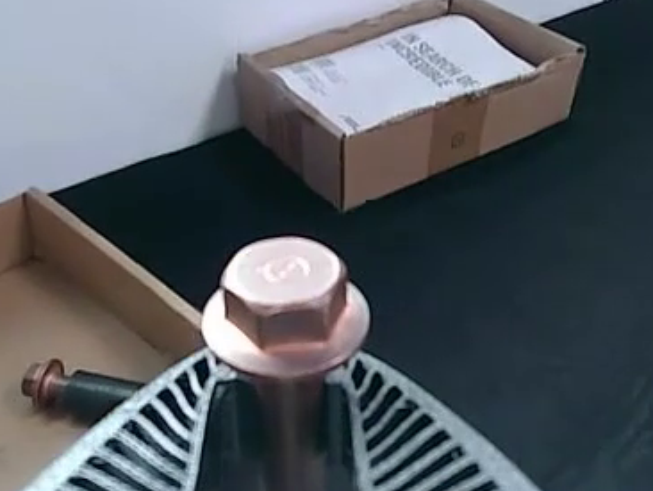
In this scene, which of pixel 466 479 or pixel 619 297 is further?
pixel 619 297

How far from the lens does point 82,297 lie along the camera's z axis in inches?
14.50

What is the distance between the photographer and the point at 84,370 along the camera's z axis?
322 mm

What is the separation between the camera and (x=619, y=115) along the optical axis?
53.0 cm

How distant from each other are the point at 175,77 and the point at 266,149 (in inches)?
2.60

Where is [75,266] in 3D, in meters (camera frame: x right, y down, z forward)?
(-0.111, 0.009, 0.365)

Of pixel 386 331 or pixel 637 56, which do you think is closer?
pixel 386 331

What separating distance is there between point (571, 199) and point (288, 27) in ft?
0.638

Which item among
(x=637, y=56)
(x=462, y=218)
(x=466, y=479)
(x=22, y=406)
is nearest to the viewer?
(x=466, y=479)

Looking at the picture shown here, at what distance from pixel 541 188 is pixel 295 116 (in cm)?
15.0

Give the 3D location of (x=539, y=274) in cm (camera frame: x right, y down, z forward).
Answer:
(10.8, 1.4, 41.0)

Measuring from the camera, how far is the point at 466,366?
36.1cm

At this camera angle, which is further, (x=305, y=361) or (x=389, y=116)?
(x=389, y=116)

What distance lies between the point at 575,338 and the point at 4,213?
270 mm

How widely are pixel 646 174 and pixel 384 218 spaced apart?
17.0 centimetres

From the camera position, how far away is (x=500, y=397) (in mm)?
348

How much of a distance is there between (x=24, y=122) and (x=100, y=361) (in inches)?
5.93

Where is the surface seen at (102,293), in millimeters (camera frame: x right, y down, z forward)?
(-97, 21, 356)

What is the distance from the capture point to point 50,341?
36.1 centimetres

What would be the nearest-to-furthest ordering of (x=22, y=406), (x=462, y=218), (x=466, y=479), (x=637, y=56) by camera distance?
(x=466, y=479)
(x=22, y=406)
(x=462, y=218)
(x=637, y=56)

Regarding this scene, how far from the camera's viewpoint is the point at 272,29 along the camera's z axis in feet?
1.565

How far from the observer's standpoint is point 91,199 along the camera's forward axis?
0.447 metres

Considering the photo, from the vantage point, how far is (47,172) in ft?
1.471
